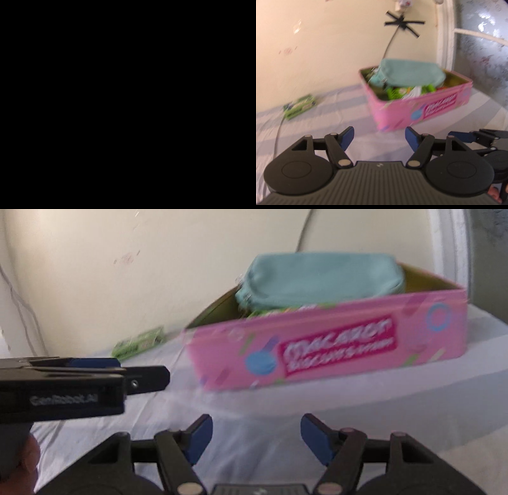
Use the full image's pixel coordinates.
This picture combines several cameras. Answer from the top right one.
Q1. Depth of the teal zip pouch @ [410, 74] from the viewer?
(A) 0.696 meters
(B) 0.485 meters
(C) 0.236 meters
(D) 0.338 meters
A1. (D)

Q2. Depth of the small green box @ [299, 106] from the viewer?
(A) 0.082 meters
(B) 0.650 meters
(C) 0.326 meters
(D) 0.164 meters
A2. (C)

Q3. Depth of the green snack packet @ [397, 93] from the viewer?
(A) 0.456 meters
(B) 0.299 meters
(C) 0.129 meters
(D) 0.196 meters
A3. (B)

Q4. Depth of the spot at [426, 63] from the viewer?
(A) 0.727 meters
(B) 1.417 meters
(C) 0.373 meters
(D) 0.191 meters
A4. (C)

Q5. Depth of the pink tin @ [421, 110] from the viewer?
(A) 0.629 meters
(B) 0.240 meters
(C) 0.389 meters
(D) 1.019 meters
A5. (B)

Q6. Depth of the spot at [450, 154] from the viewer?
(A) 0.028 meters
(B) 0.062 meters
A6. (B)

